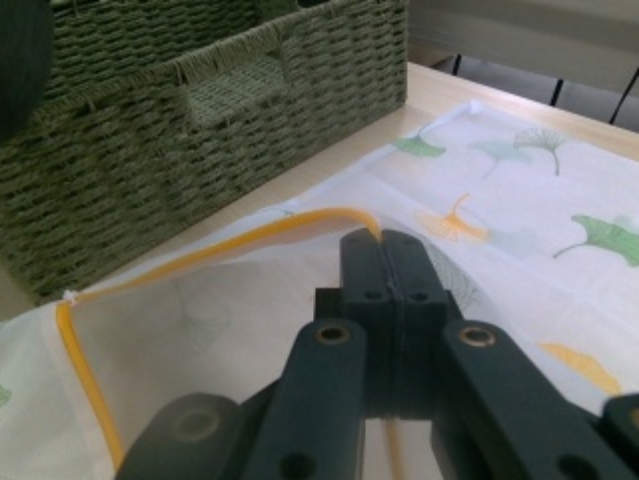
Compared with the spot at [576, 429], the spot at [536, 185] is farther from the lens by 29 cm.
Compared with the spot at [542, 305], the spot at [222, 59] is farther from the lens by 4 cm.
